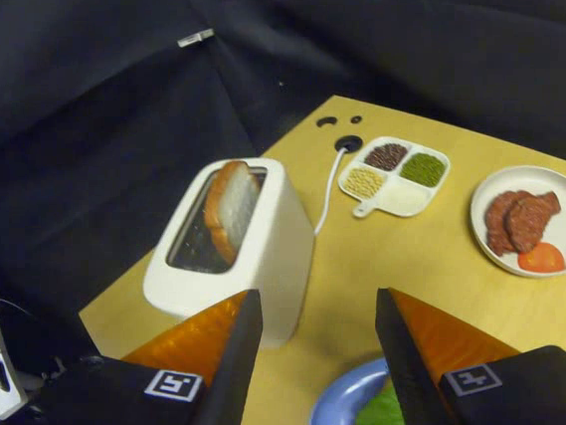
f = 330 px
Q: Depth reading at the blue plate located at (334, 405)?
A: 29.7 centimeters.
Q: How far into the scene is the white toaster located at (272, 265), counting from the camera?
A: 32.3 centimeters.
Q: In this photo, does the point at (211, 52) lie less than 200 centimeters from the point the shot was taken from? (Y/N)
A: Y.
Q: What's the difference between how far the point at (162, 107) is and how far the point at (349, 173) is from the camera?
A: 32.2 centimeters.
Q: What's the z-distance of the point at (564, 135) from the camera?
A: 41.2 centimeters.
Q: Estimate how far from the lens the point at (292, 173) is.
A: 60.0 centimeters.
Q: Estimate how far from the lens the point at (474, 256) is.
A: 38.4 centimeters.
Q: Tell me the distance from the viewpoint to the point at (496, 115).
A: 49.9 centimeters.
